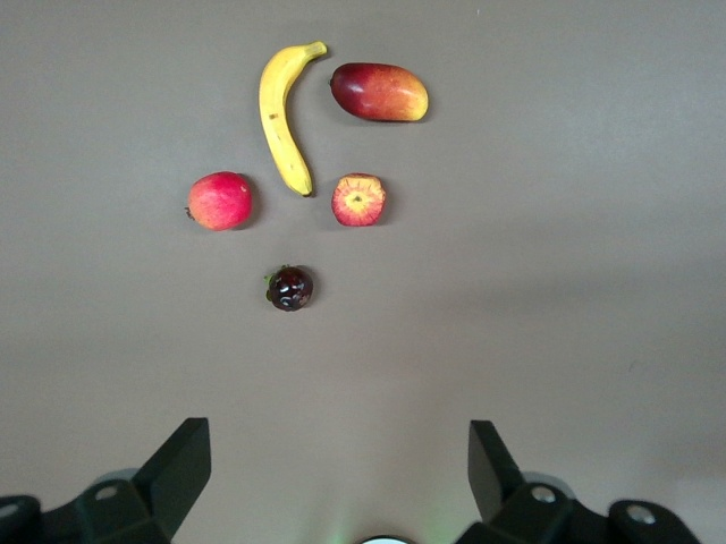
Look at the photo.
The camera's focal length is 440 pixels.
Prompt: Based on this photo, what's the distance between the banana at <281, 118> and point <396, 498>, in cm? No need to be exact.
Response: 59

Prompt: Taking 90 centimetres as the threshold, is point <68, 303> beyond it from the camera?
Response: nope

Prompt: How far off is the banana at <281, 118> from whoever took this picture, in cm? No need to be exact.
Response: 55

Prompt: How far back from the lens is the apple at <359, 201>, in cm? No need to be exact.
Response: 54

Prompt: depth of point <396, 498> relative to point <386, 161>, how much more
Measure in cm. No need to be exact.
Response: 11

